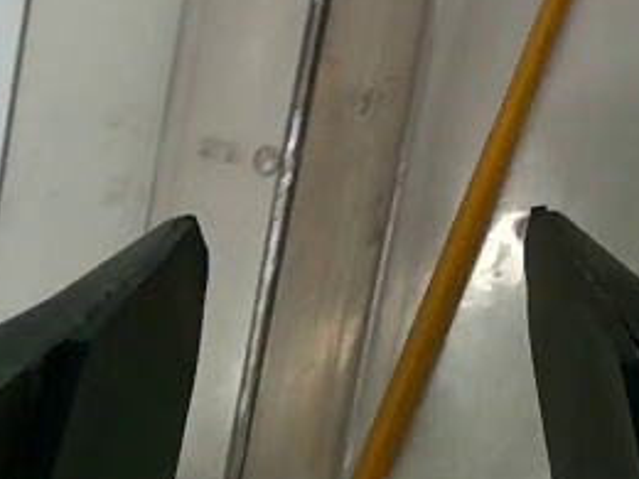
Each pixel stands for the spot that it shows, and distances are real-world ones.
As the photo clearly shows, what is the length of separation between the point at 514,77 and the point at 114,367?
15.7 cm

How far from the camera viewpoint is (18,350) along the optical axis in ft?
0.32

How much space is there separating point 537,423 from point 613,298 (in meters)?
0.15

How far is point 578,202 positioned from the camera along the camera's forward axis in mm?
237

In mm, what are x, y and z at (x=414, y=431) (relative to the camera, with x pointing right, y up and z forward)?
(26, -50, 266)

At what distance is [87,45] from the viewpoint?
259 millimetres

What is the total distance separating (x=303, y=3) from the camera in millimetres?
267

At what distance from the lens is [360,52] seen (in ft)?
0.71

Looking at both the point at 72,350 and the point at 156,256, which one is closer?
the point at 72,350

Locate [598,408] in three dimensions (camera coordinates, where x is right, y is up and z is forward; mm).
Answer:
(28, -17, 100)

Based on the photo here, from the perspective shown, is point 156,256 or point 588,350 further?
point 156,256

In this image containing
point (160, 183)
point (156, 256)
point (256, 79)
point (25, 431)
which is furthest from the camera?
point (160, 183)

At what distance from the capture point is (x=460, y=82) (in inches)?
9.75

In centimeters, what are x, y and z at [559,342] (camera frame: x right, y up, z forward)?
(3.0, -1.3, 12.3)

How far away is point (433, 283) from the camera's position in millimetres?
254

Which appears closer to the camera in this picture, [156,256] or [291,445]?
[156,256]

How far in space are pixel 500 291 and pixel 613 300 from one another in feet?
0.48

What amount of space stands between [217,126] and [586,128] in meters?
0.11

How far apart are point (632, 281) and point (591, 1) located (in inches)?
5.35

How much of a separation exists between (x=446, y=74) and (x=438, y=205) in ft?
0.11

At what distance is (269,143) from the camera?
278 millimetres

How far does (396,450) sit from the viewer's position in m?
0.27

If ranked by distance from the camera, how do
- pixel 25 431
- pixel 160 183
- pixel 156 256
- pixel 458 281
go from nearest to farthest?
1. pixel 25 431
2. pixel 156 256
3. pixel 458 281
4. pixel 160 183
